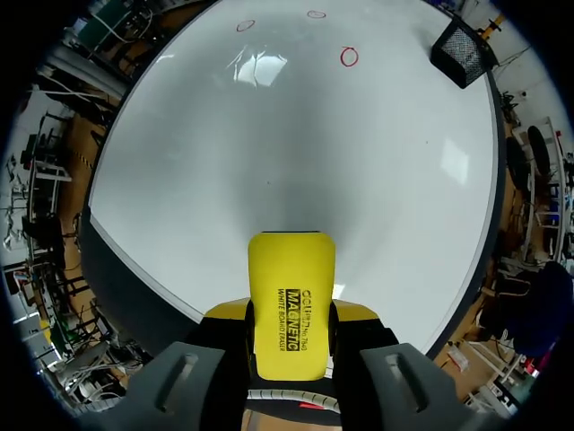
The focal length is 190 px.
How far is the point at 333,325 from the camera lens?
90mm

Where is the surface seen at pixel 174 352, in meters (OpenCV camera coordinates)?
(-0.046, 0.052, 0.050)

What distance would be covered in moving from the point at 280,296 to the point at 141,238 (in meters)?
0.198

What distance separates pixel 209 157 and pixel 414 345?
33.0 centimetres

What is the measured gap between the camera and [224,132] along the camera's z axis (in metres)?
0.168

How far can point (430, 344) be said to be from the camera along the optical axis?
16.4 cm

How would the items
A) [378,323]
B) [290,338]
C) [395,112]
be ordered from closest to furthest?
[378,323] → [290,338] → [395,112]

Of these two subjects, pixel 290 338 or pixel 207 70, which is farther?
pixel 207 70

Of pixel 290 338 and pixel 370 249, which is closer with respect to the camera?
pixel 290 338

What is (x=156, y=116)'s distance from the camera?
0.173 metres

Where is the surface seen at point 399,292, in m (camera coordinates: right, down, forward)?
(0.113, 0.076, 0.164)

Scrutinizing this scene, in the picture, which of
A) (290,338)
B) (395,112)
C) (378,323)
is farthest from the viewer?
(395,112)

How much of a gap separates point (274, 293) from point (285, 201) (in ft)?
0.292

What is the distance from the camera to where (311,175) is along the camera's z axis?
165 mm

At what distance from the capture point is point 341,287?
0.550ft

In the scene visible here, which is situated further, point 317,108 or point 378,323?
point 317,108

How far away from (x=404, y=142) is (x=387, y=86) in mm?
73

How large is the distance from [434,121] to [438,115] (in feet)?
0.051

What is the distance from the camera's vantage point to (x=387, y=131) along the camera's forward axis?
0.522ft

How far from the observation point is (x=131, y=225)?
18.0 centimetres

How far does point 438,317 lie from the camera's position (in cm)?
16.2

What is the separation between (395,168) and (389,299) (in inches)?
5.23

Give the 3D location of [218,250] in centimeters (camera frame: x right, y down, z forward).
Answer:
(-7.1, 3.0, 17.3)
